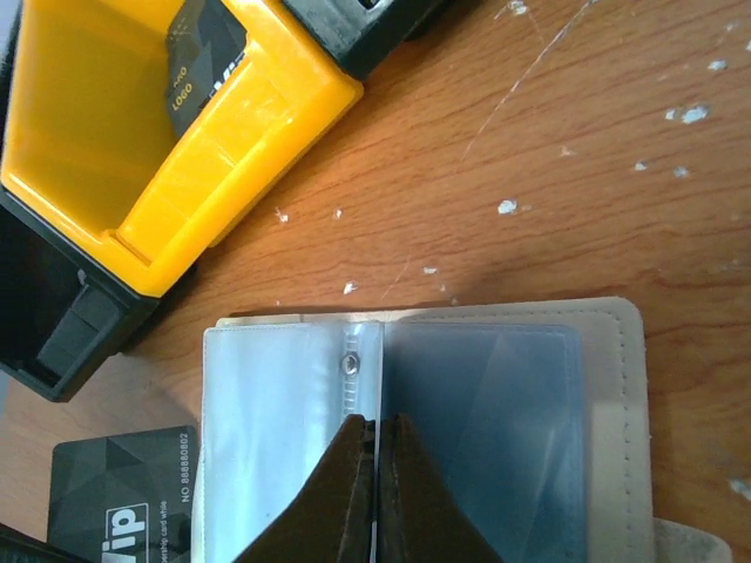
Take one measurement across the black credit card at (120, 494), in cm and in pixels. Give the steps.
Real size ≈ 5.2 cm
Edges: (51, 494), (193, 494)
Size in the image = 193 − 51 = 142 px
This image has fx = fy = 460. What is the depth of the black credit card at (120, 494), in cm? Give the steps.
Depth = focal length × real size / size in the image = 460 × 5.2 / 142 = 16.8 cm
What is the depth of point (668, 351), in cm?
8.7
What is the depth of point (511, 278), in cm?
11.1
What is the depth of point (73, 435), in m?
0.306
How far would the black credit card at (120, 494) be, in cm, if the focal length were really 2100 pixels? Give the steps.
Depth = focal length × real size / size in the image = 2100 × 5.2 / 142 = 76.9 cm
